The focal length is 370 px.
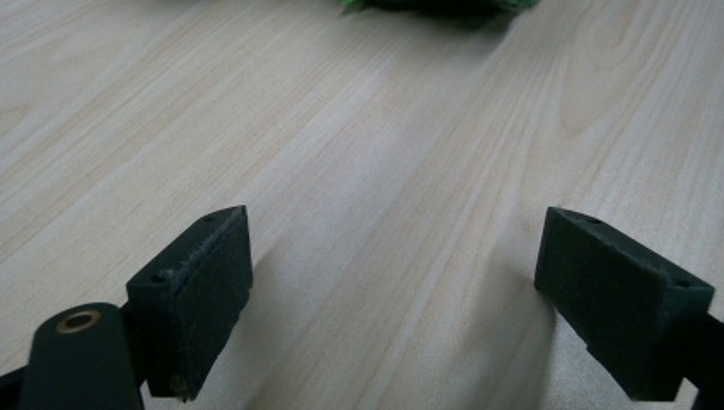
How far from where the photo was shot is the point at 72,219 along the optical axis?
11.3cm

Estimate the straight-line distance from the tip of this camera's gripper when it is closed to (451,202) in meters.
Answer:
0.020

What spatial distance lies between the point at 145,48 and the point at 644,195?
0.624ft

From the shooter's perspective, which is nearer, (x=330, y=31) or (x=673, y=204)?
(x=673, y=204)

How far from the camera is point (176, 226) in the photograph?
0.368ft

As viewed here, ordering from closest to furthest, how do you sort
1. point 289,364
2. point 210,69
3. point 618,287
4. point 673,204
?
point 618,287, point 289,364, point 673,204, point 210,69

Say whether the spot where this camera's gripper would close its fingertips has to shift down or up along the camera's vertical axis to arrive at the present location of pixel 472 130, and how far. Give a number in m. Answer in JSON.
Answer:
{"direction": "up", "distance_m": 0.034}

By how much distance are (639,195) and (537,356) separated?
2.53 inches

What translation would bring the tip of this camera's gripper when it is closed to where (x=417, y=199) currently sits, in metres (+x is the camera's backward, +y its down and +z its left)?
(-0.003, -0.009, -0.008)

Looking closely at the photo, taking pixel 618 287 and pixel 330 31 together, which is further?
pixel 330 31

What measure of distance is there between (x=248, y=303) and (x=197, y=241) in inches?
1.41

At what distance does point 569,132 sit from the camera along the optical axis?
129mm

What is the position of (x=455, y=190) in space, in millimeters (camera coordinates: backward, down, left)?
(-118, -5, -30)

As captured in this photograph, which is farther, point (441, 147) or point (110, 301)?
point (441, 147)

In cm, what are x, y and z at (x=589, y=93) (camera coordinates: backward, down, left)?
(-13.8, -4.2, -8.5)

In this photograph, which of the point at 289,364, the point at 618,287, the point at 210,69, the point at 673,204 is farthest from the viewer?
the point at 210,69

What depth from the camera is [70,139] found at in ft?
0.418

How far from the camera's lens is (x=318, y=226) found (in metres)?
0.112

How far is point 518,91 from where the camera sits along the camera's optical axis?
138 millimetres

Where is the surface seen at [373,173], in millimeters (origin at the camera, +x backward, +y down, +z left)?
(-121, -10, -4)

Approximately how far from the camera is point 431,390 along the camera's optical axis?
0.300ft

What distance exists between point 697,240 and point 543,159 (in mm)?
49

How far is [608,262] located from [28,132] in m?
0.176

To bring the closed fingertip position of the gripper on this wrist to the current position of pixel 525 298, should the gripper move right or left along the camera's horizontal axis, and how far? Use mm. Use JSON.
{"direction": "right", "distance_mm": 35}

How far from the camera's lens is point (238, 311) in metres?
0.084

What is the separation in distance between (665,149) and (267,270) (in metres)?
0.138

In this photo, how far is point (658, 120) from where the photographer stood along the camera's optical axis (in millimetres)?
132
